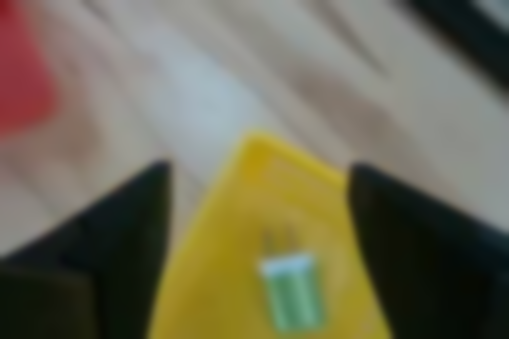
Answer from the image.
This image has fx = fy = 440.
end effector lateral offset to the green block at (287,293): 0.023 m to the right
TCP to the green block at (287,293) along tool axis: 0.078 m
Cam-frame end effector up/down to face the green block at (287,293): Down
